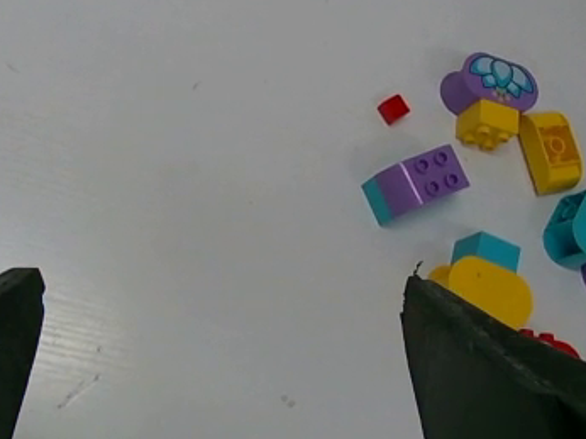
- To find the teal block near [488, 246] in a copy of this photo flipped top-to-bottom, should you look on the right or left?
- right
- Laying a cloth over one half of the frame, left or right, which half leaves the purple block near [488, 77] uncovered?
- left
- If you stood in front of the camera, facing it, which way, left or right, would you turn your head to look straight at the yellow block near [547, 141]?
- left
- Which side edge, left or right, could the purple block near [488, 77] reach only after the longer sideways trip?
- left
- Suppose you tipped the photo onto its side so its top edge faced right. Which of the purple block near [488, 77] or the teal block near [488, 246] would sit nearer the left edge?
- the teal block
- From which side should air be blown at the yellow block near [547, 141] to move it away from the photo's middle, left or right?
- left
